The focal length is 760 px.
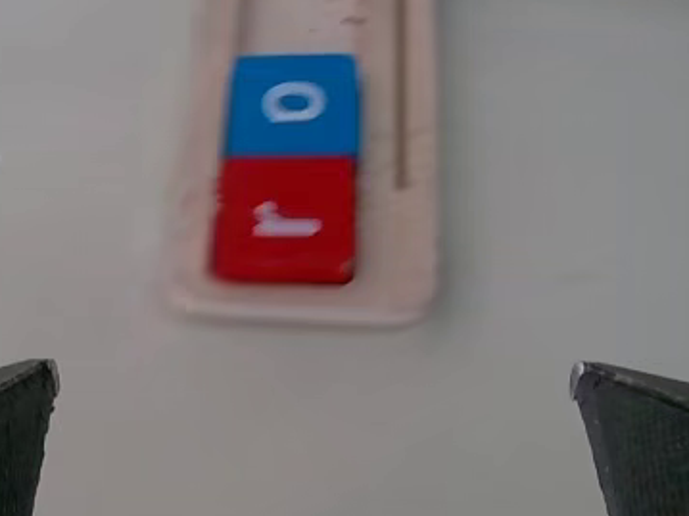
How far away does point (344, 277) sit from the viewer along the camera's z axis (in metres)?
0.166

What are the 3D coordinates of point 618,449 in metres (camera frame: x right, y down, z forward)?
(0.033, 0.023, 0.095)

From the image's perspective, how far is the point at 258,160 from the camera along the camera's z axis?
0.181 meters

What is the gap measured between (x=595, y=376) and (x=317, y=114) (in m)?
0.108

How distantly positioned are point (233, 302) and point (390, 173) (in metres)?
0.047

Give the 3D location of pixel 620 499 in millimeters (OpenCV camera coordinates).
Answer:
(33, 29, 94)

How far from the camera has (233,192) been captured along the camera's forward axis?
17.7 cm

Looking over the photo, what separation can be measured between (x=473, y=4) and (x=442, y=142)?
0.046 m

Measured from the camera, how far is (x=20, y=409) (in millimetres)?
82

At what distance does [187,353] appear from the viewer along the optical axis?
158 mm

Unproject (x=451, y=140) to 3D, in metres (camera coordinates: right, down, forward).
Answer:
(0.025, -0.027, 0.186)

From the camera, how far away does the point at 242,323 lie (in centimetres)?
16.3

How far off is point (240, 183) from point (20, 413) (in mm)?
103

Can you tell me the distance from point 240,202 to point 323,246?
23 millimetres

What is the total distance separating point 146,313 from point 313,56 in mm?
80

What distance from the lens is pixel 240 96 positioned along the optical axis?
191 millimetres

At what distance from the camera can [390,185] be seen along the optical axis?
0.178 metres

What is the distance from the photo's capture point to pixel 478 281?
166 mm
